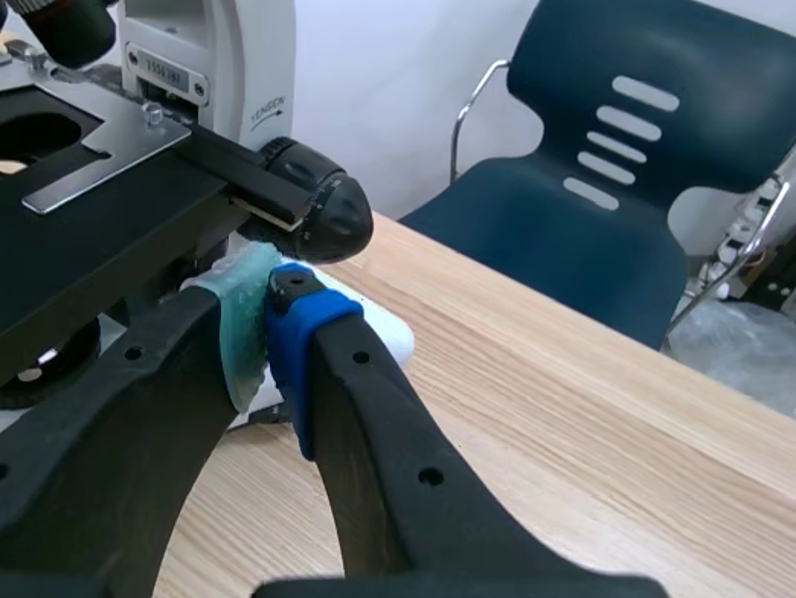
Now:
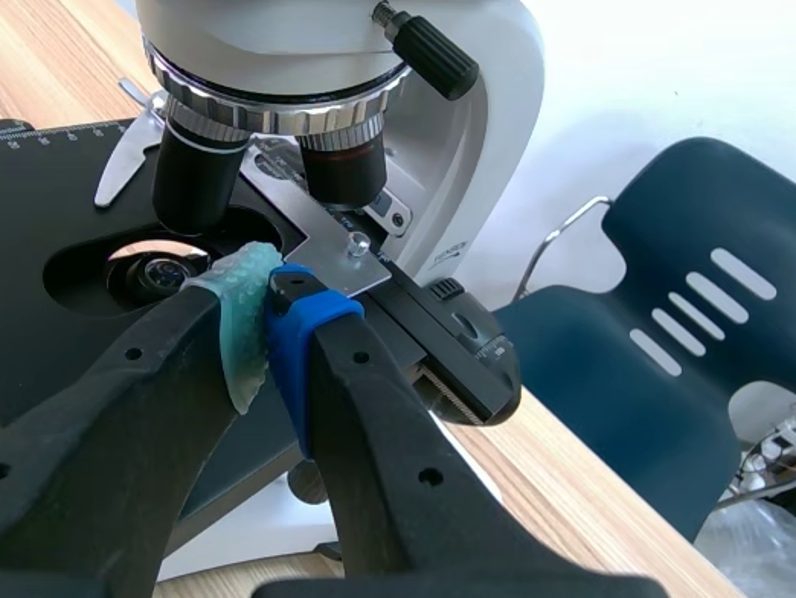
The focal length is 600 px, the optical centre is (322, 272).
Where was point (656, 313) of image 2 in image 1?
[581, 157]
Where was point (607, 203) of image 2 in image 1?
[506, 66]
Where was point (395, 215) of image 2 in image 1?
[196, 86]
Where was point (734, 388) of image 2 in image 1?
[668, 203]
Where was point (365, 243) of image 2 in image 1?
[158, 110]
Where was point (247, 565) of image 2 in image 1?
hidden
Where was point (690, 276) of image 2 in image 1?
[599, 112]
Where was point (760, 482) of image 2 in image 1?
[725, 287]
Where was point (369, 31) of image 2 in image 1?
out of view
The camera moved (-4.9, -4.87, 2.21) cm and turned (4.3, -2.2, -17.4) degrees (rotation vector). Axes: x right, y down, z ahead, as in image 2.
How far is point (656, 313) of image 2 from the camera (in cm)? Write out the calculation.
In image 1: (581, 157)
Lens distortion: small
Corrected for the turn = (581, 157) rotated by (-4.3, 2.2, 17.4) degrees = (623, 288)
Shift in x = 623 - 656 = -33 px
Pixels from centre = 623 - 322 = 301 px
Depth = (focal length * move right - pixels from centre * move ahead) / shift = (600 * (-4.9) - 301 * 2.21) / (-33) = (-2940 - 665.21) / (-33) = -3605.21 / (-33) = 109.2 cm
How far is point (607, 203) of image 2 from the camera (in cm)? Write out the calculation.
In image 1: (506, 66)
Lens distortion: small
Corrected for the turn = (506, 66) rotated by (-4.3, 2.2, 17.4) degrees = (574, 179)
Shift in x = 574 - 607 = -33 px
Pixels from centre = 574 - 322 = 252 px
Depth = (focal length * move right - pixels from centre * move ahead) / shift = (600 * (-4.9) - 252 * 2.21) / (-33) = (-2940 - 556.92) / (-33) = -3496.92 / (-33) = 106.0 cm
